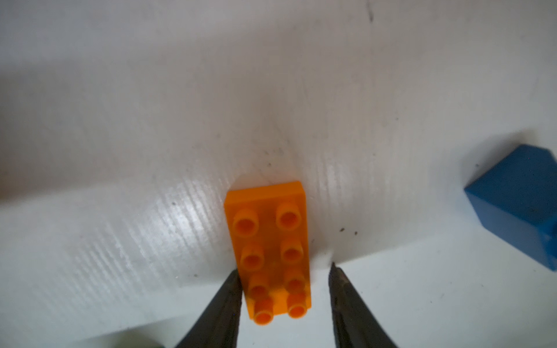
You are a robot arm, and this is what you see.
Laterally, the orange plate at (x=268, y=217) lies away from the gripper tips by 6 mm to the left.
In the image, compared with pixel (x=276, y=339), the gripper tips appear higher.
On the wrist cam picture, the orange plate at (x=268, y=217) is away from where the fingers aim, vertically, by 37 mm up.
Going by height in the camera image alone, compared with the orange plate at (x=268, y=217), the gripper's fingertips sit lower.
